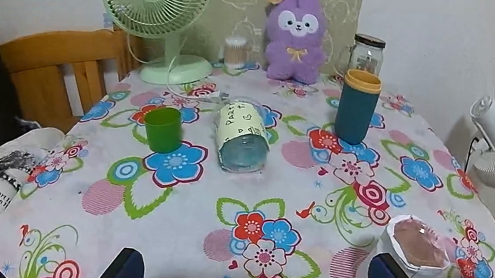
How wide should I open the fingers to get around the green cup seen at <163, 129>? Approx. 0.050 m
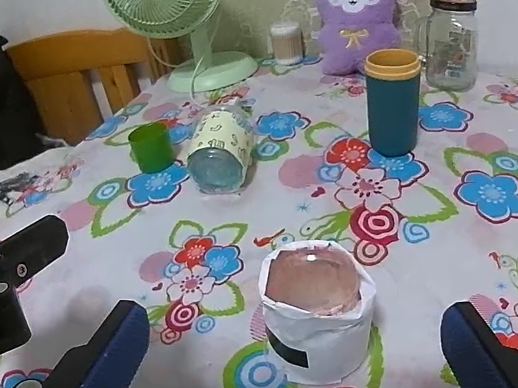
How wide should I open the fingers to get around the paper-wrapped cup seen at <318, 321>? Approx. 0.061 m
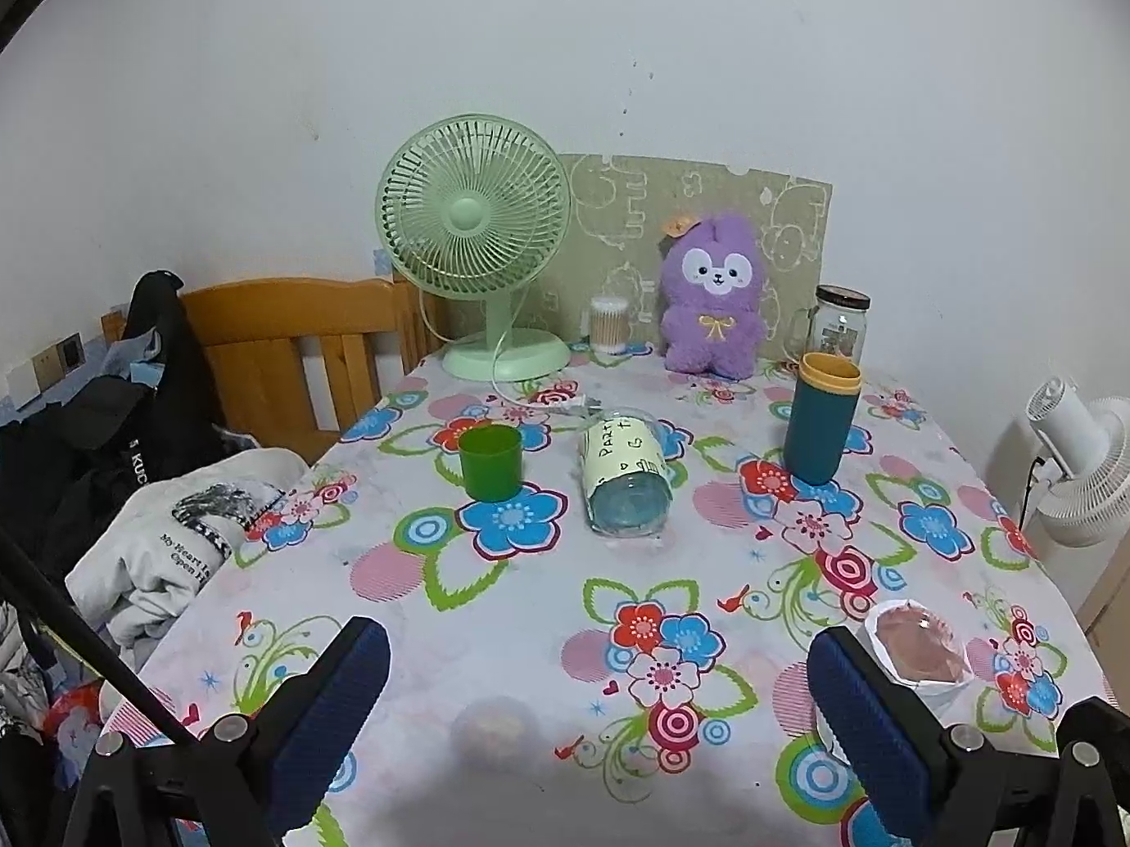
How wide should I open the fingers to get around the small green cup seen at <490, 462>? Approx. 0.049 m
